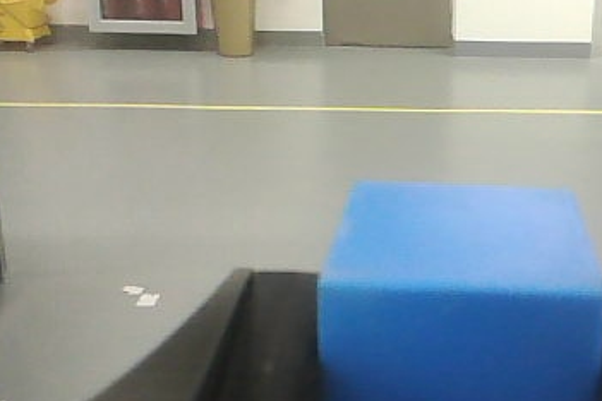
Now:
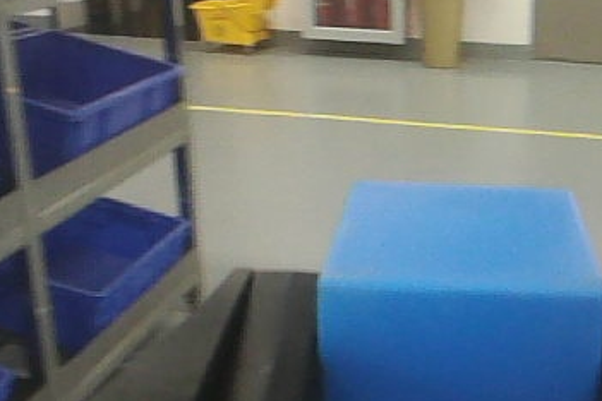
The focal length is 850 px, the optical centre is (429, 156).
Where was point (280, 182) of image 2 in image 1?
[82, 169]
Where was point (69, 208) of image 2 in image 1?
out of view
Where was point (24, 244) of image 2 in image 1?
out of view
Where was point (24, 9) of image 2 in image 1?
out of view
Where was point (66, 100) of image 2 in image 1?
out of view
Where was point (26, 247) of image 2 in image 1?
out of view
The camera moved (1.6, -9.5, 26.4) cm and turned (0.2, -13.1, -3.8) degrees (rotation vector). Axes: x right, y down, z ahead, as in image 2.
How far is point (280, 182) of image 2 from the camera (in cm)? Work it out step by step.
In image 1: (82, 169)
Lens distortion: small
Without the rotation = (82, 169) rotated by (-0.2, 13.1, 3.8) degrees = (292, 156)
Parallax in y = 156 - 182 = -26 px
Pixels from centre = 156 - 156 = 0 px
Depth = (focal length * move down - pixels from centre * move ahead) / parallax = (850 * (-9.5) - 0 * 26.4) / (-26) = (-8075 - 0) / (-26) = -8075 / (-26) = 310.6 cm
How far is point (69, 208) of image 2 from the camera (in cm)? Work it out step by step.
In image 1: out of view, so can't triangulate
Estimated depth ≈ 167.9 cm
